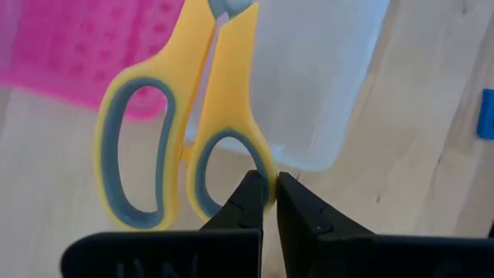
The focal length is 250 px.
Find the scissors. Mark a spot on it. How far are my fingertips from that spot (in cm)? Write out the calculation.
Where the fingertips would meet: pixel (272, 185), depth: about 11.0 cm
Scissors: pixel (170, 72), depth: about 8.5 cm
Forward = object depth - fingertip depth = 8.5 - 11.0 = -2.5 cm
Right of the fingertips: about -3.7 cm
Down from the fingertips: about -4.3 cm
Straight-line distance = sqrt(forward^2 + right^2 + down^2) = sqrt((-2.5)^2 + (-3.7)^2 + (-4.3)^2) = 6.2 cm
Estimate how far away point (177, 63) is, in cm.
8.5
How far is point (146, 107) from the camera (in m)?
0.199
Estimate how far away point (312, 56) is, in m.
0.215
